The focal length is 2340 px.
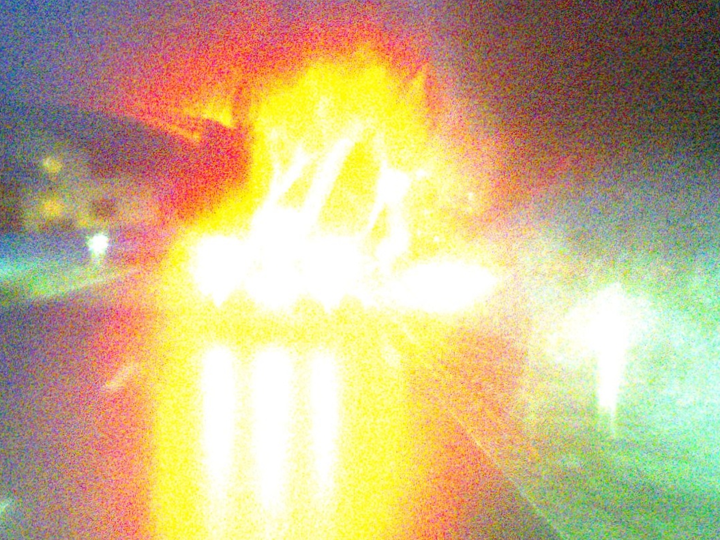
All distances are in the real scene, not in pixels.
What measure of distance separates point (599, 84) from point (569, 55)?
962 mm

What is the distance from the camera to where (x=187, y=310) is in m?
29.4

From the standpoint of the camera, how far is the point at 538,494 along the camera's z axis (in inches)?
506

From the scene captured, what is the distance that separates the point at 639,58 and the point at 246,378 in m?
15.1

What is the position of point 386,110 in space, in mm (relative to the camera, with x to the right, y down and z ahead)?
(747, -4401, 64986)

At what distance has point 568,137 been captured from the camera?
53864 mm

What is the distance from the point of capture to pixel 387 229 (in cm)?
6497

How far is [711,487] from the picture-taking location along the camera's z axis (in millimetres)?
13800

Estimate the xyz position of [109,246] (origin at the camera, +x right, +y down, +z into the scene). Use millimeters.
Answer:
(-6813, -626, 63328)

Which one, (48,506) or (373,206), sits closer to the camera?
(48,506)

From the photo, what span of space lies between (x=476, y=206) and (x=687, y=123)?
30.7 metres

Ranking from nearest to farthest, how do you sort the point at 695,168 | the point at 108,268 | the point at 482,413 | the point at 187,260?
1. the point at 482,413
2. the point at 187,260
3. the point at 695,168
4. the point at 108,268

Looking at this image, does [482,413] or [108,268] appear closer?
[482,413]

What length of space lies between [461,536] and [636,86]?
25482 mm

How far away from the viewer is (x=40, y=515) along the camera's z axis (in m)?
11.7

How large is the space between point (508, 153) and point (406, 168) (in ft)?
9.37

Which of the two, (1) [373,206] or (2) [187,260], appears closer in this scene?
(2) [187,260]

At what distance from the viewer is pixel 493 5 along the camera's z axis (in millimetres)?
58859

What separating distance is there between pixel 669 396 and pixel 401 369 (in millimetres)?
46258

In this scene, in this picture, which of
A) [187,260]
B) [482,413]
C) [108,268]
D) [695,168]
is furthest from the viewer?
[108,268]

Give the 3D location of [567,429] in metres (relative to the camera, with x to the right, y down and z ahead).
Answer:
(1.42, 1.08, 16.06)

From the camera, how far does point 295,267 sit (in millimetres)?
29428

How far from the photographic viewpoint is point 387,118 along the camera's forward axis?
64.9 m
